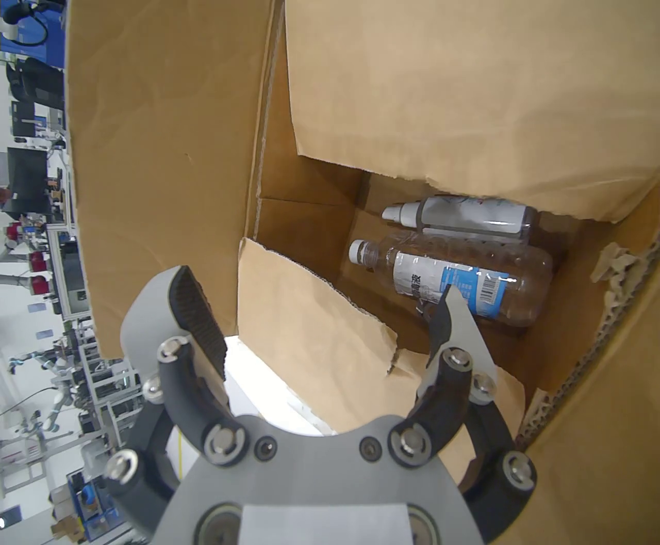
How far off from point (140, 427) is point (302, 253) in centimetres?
25.6

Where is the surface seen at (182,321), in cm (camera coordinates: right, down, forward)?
(-5.0, 1.7, 8.8)

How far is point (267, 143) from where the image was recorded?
221 millimetres

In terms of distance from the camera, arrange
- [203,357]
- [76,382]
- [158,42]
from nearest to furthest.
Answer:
[203,357] < [158,42] < [76,382]

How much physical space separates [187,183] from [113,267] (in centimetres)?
9.2

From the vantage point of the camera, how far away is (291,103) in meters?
0.218

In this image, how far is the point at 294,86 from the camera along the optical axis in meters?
0.207

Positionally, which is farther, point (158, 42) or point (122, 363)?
point (122, 363)

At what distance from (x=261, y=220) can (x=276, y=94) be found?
0.112m

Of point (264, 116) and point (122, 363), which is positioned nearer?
point (264, 116)

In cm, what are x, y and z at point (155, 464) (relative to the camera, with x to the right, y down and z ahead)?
(-4.7, 5.3, 6.5)

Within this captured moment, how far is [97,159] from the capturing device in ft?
0.523

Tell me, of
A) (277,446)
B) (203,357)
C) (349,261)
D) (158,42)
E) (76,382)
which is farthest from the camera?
(76,382)

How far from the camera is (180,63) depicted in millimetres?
159

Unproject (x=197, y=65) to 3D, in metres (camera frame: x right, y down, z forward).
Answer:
(-0.088, -0.149, 0.165)

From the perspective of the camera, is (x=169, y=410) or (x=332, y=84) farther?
(x=332, y=84)

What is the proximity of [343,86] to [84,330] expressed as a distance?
19.856 feet

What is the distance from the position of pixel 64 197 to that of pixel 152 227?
3.076 meters

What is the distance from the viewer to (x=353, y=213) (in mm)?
339

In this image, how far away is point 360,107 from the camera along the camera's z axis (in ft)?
0.571

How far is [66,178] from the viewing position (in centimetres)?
209.7

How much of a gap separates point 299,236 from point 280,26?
0.189 m

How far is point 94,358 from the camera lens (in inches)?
155.29
